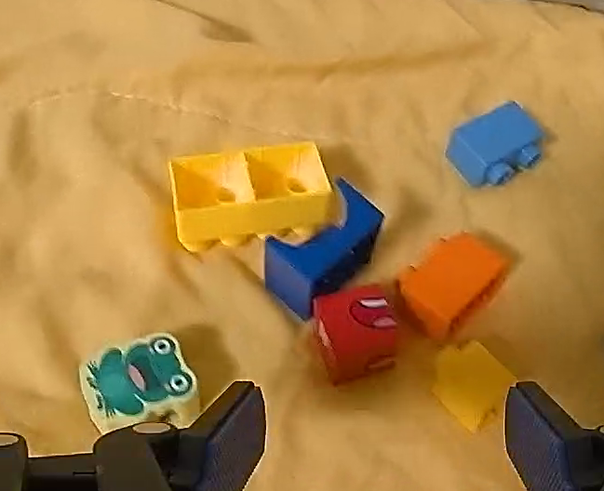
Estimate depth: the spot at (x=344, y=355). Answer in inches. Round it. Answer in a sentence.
In camera coordinates, the spot at (x=344, y=355) has a depth of 7 in.
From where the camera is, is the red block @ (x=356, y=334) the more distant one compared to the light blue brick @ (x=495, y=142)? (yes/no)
No
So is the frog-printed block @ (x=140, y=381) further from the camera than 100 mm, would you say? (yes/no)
Yes
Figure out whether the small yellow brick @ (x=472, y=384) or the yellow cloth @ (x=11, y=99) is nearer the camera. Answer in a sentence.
Of the two, the yellow cloth @ (x=11, y=99) and the small yellow brick @ (x=472, y=384), the one nearest the camera is the small yellow brick.
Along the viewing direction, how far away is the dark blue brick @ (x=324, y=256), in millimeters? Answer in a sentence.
From where the picture was taken, the dark blue brick @ (x=324, y=256) is about 186 mm away.
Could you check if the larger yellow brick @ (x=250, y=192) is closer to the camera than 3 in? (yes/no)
No
